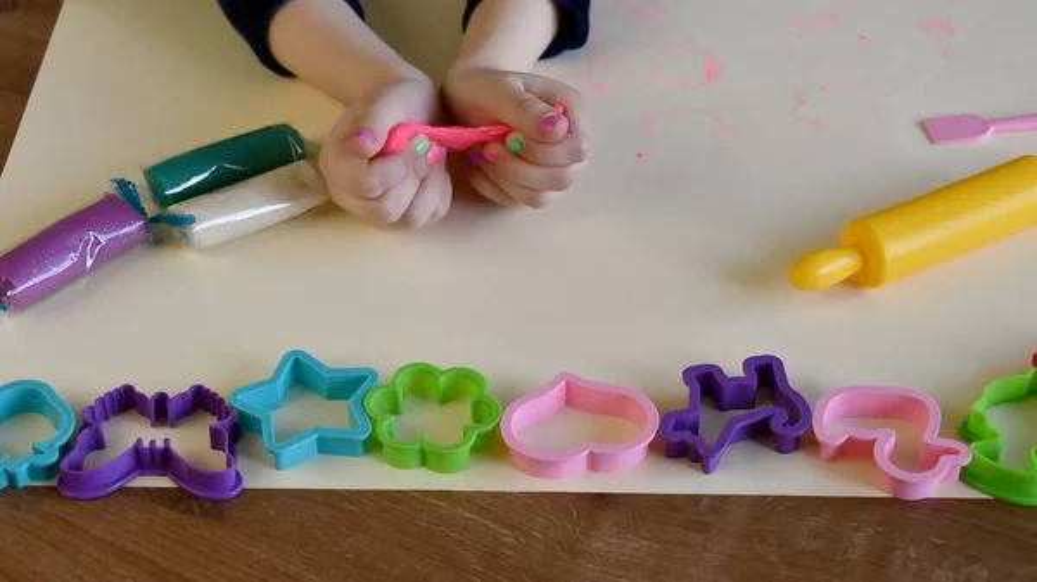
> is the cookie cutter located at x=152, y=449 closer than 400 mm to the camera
no
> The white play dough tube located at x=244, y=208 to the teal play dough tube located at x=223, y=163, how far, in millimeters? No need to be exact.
approximately 35 mm
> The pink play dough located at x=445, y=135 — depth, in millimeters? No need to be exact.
approximately 986 mm
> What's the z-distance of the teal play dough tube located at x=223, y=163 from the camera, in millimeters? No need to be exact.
approximately 1021 mm
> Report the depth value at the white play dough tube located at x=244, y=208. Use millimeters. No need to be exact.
approximately 1000 mm
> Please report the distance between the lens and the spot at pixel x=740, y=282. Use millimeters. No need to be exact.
approximately 985 mm
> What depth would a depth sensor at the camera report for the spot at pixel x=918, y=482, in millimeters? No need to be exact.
approximately 877 mm
